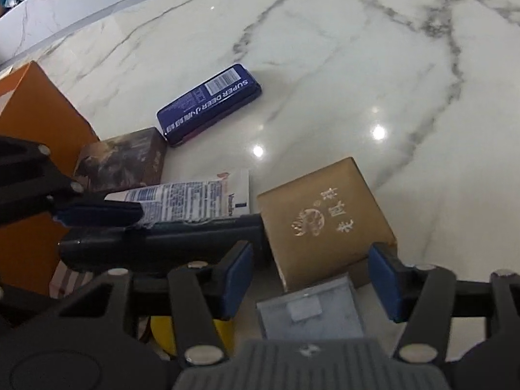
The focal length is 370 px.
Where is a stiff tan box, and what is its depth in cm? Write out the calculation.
Position in the image: (324, 218)
Endpoints: (273, 255), (380, 210)
Span in the image = √((380 - 273)² + (255 - 210)²) = 116 px
Physical span ≈ 5.6 cm
Distance = focal length × physical span / span in the image = 370 × 5.6 / 116 = 17.9 cm
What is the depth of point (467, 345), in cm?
16.0
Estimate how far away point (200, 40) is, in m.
0.380
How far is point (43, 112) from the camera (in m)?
0.239
